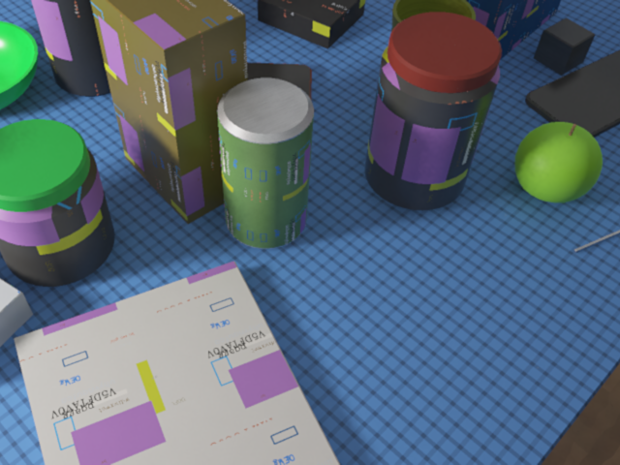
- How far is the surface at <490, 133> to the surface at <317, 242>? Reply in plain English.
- From the surface at <490, 133> to the surface at <317, 242> it is 20.8cm.
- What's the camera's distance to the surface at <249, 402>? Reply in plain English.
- The estimated depth of the surface at <249, 402> from the camera is 45.2cm.
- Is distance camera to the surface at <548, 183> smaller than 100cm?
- Yep.
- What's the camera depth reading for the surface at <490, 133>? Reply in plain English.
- Looking through the camera, the surface at <490, 133> is about 64.5cm away.
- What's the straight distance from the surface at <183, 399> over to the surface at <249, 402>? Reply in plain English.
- The surface at <183, 399> and the surface at <249, 402> sit about 4.3cm from each other.
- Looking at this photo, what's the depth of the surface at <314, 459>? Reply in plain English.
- Along the camera's viewing axis, the surface at <314, 459> is 43.0cm out.
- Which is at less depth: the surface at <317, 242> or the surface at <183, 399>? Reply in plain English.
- Checking the surface at <317, 242> against the surface at <183, 399>, the one with less depth is the surface at <183, 399>.
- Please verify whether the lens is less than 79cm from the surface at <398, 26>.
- Yep.
